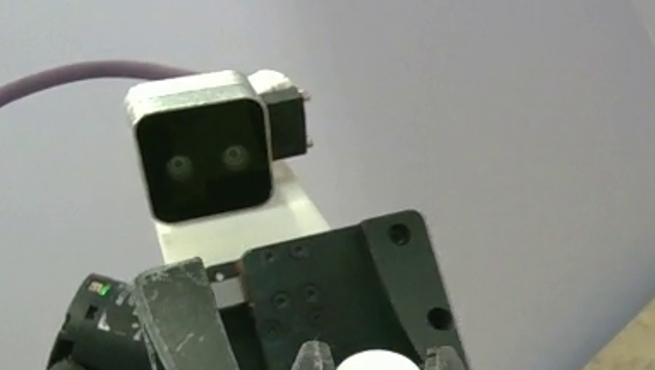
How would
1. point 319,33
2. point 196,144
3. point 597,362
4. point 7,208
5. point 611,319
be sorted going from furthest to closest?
point 611,319, point 597,362, point 319,33, point 7,208, point 196,144

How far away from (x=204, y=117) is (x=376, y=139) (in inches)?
20.36

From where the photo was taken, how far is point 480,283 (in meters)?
0.79

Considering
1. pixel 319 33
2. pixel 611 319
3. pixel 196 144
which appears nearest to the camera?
pixel 196 144

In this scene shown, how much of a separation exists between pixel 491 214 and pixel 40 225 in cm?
44.2

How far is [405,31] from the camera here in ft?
2.45

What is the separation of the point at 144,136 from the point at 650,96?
0.71 metres

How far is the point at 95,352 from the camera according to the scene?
0.30m

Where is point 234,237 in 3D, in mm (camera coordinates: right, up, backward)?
(-31, -18, -256)

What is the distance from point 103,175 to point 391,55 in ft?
0.96

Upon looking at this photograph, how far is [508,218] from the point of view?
793 millimetres

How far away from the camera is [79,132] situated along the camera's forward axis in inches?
27.22

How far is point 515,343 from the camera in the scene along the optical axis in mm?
810

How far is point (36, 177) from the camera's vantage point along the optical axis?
0.69 metres

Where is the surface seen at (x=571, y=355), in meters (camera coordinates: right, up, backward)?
(0.283, -0.197, -0.827)

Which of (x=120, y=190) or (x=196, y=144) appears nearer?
(x=196, y=144)

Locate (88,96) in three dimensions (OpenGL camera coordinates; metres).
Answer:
(-0.209, 0.075, -0.690)

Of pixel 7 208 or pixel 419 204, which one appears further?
pixel 419 204

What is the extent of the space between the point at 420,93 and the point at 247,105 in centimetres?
53.0

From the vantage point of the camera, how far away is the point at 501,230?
79.2 cm

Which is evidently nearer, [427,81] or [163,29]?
[163,29]

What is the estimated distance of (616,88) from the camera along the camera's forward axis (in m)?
0.81

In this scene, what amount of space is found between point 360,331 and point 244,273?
41mm
